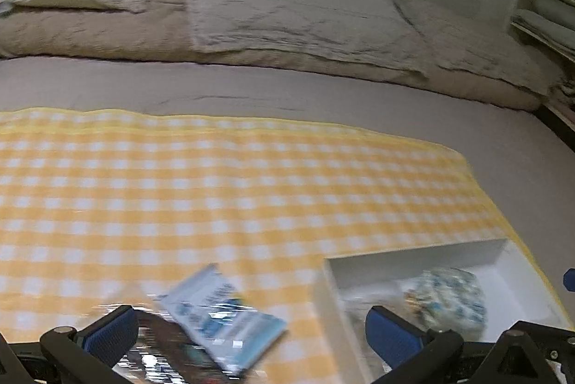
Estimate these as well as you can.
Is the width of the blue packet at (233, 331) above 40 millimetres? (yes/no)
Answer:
yes
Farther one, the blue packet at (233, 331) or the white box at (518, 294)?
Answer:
the white box
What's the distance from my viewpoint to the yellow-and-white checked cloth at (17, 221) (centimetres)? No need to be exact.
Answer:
approximately 33 centimetres
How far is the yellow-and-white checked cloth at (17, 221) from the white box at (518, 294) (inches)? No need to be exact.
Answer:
approximately 26 inches
